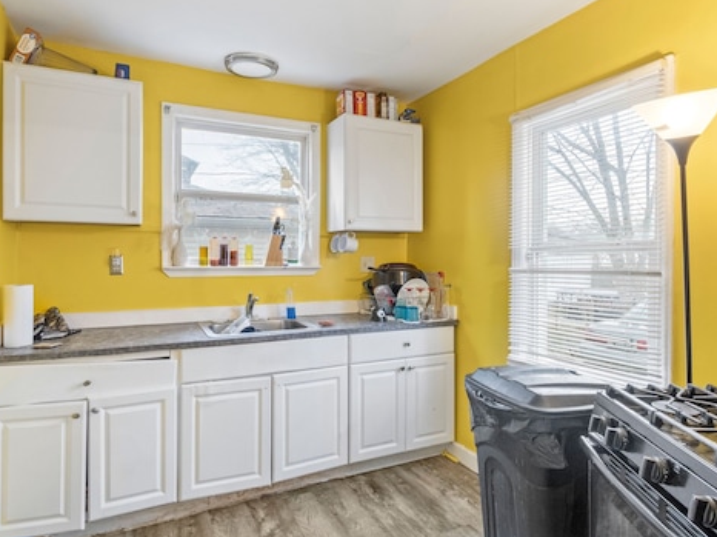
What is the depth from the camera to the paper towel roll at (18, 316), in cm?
205.9
